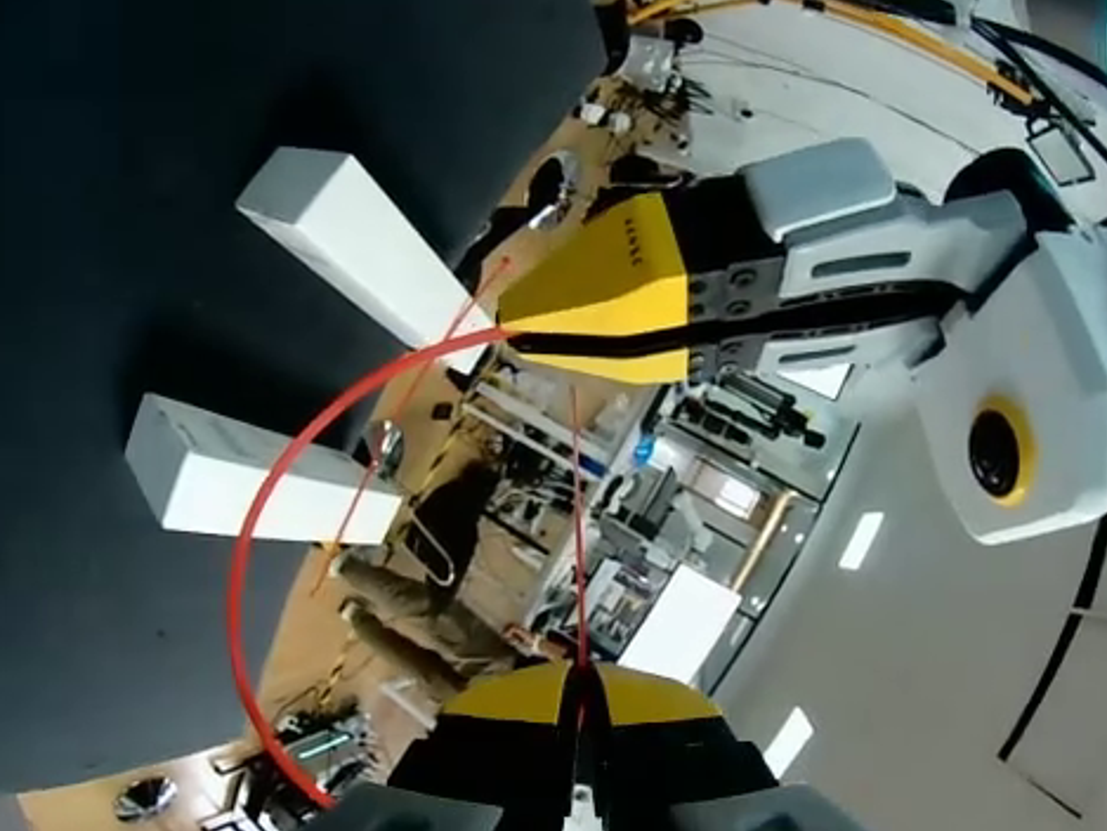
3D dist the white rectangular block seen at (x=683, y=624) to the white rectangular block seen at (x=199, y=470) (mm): 2179
